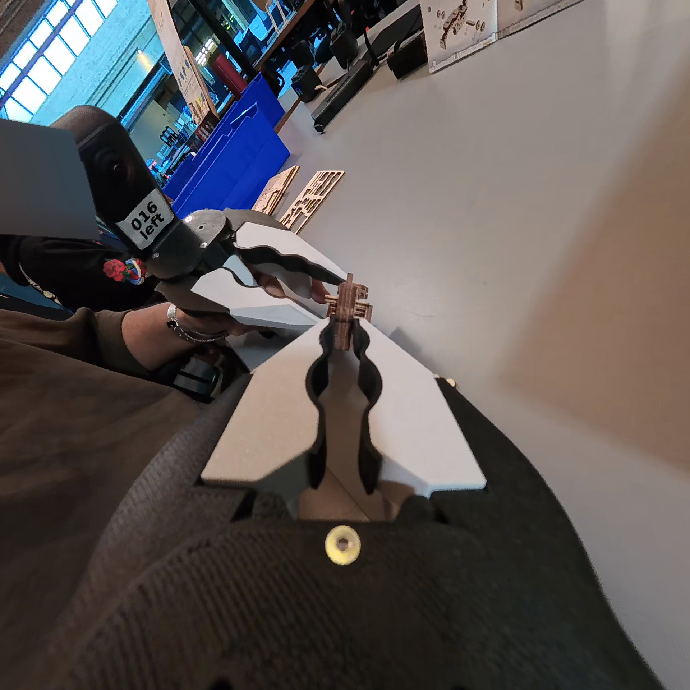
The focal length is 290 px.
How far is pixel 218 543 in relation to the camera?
0.163 ft

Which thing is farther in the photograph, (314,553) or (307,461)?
(307,461)

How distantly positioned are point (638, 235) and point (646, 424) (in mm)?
94

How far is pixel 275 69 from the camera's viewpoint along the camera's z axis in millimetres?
2727

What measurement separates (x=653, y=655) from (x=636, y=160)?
0.719 feet

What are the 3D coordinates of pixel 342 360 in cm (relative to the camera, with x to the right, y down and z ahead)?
(-0.2, 1.2, 23.6)

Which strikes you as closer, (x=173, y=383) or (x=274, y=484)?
(x=274, y=484)

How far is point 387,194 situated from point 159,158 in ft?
20.764

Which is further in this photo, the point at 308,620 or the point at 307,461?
the point at 307,461

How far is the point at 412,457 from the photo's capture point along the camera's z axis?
0.226ft

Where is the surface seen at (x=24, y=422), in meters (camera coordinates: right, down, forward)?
(-0.246, 0.059, 0.222)

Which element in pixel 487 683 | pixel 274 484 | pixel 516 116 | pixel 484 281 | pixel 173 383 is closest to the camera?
pixel 487 683

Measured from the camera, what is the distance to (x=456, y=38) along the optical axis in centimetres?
32.9

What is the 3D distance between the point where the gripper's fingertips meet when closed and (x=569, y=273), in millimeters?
122

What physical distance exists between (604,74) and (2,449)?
49.0 centimetres

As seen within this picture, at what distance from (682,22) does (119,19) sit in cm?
708.6

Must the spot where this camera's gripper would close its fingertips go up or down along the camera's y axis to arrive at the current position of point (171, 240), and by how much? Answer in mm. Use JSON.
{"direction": "up", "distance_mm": 68}

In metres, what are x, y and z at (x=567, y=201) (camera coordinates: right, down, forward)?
(0.134, -0.086, 0.174)

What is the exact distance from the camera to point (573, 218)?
0.549 feet

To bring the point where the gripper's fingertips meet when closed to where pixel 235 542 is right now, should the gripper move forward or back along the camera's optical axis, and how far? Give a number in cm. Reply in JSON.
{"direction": "back", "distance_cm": 10.3}

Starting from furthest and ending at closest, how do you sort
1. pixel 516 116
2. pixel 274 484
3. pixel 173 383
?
pixel 173 383
pixel 516 116
pixel 274 484

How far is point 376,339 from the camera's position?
0.115m

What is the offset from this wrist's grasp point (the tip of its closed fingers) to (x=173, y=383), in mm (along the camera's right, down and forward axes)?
(-259, 73, 285)

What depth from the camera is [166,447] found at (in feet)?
0.232

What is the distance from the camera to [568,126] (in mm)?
199

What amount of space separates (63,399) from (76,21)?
22.952ft

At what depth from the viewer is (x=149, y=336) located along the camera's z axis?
0.352 m
